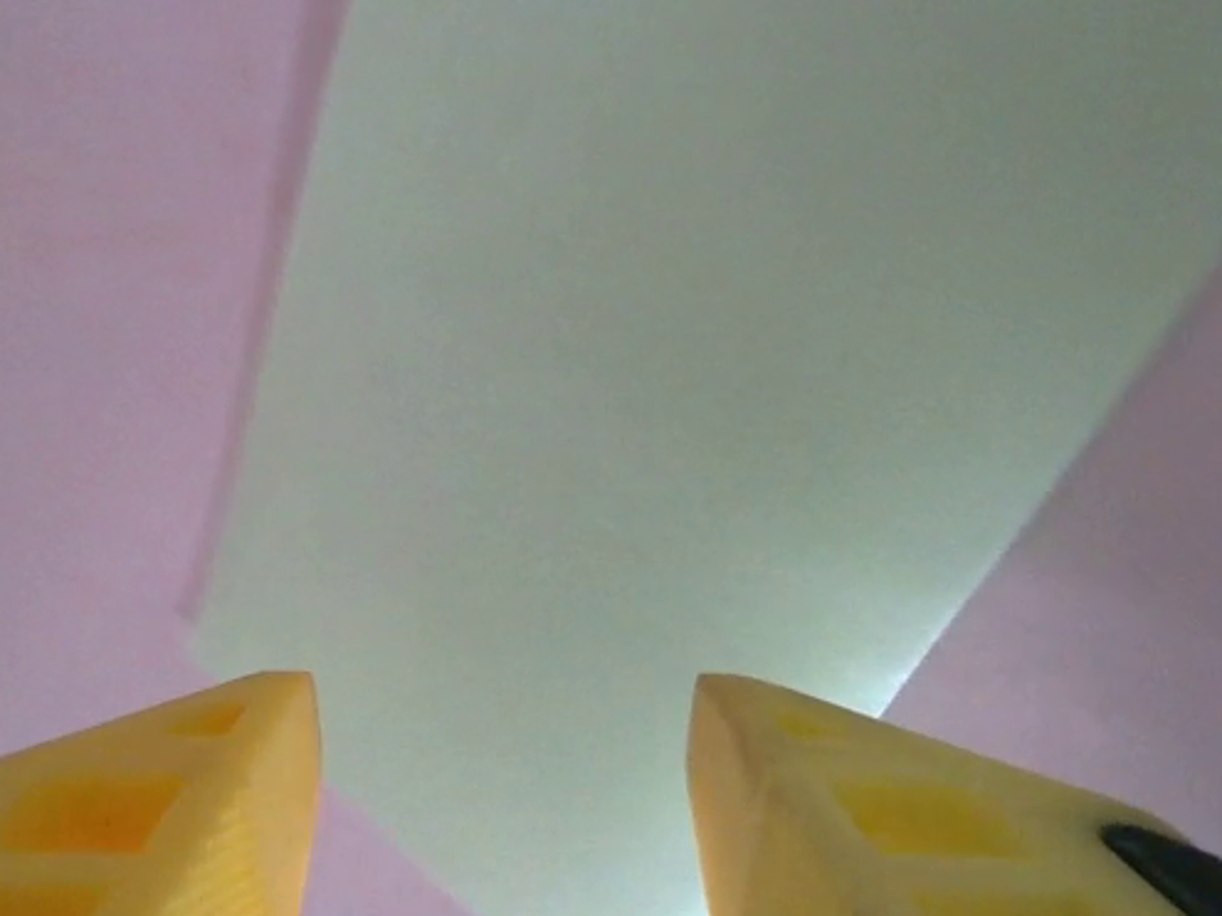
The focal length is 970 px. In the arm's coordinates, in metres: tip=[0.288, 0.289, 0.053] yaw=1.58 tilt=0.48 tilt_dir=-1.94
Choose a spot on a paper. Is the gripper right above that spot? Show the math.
Paper: at (744, 324)
Spot straight below the gripper: (637, 546)
Error right in the picture ≈ 0.012 m
Error up in the picture ≈ 0.032 m
Picture right, in the arm's axes = (cos(yaw), sin(yaw)) = (cos(1.58), sin(1.58)) = (-0.009, 1.000)
Picture up, in the arm's axes = (-sin(yaw), cos(yaw)) = (-1.000, -0.009)
Move = error right · picture right + error up · picture up = 0.012 · (-0.009, 1.000) + 0.032 · (-1.000, -0.009) = (-0.032, 0.012) m
New position = tip + move = (0.288, 0.289) + (-0.032, 0.012) = (0.256, 0.301) m
Distance to move = √((-0.032)² + 0.012²) = 0.034 m
Lined up (within 0.02 m)? 0.034 ≥ 0.02, so no
